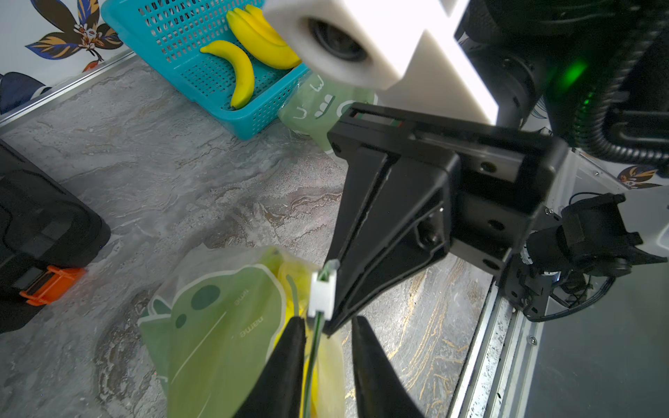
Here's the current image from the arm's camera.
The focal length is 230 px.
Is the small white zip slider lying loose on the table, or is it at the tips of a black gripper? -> At the gripper's tips
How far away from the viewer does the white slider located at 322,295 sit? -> roughly 94 millimeters
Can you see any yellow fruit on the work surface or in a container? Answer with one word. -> Yes
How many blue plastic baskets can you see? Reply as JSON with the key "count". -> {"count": 1}
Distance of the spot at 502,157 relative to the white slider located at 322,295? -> roughly 93 millimeters
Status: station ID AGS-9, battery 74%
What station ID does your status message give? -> AGS-9
